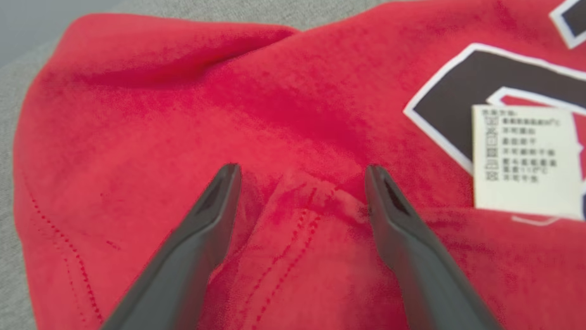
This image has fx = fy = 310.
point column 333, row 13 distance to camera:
14.9 cm
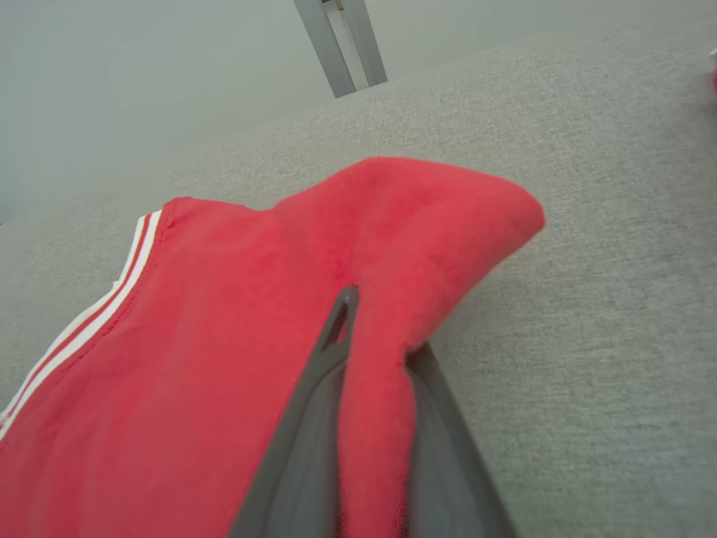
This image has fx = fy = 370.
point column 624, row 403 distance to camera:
10.8 cm
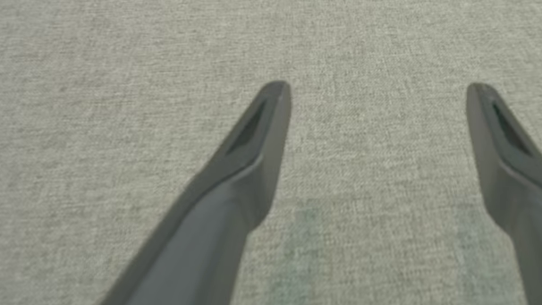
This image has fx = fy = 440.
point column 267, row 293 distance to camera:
12.6 cm
